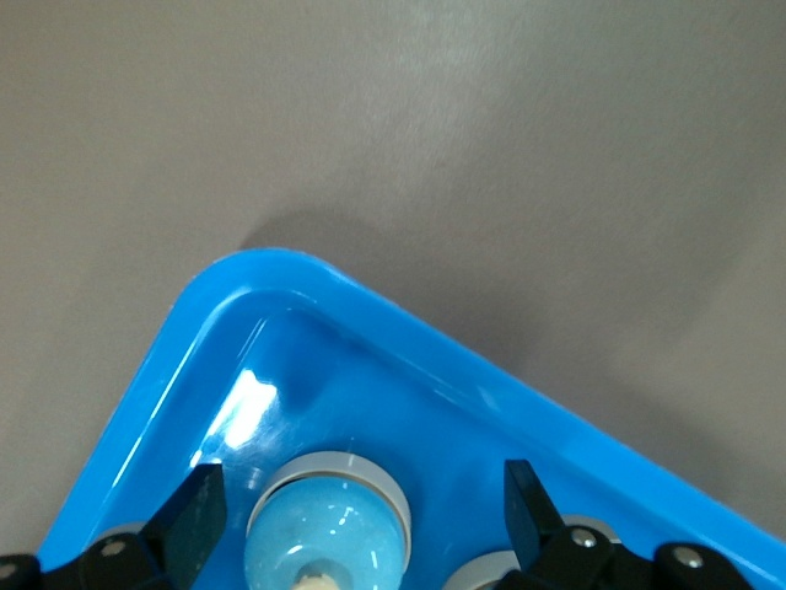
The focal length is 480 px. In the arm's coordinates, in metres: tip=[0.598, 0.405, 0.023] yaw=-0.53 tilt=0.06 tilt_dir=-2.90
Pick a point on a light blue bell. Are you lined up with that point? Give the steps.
Light blue bell: pixel (330, 535)
Going straight down, the gripper lands at: (370, 435)
Offset right in the picture ~ -0.012 m
Offset up in the picture ~ -0.023 m
Picture right, in the arm's axes = (cos(yaw), sin(yaw)) = (cos(-0.53), sin(-0.53)) = (0.863, -0.506)
Picture up, in the arm's axes = (-sin(yaw), cos(yaw)) = (0.506, 0.863)
Move = offset right * picture right + offset up * picture up = -0.012 * (0.863, -0.506) + (-0.023) * (0.506, 0.863) = (-0.022, -0.014) m
Goal = tip + move = (0.598, 0.405) + (-0.022, -0.014) = (0.576, 0.391) m
Distance to move = sqrt((-0.022)**2 + (-0.014)**2) = 0.026 m
Lined up (within 0.02 m)? 0.026 >= 0.02, so no
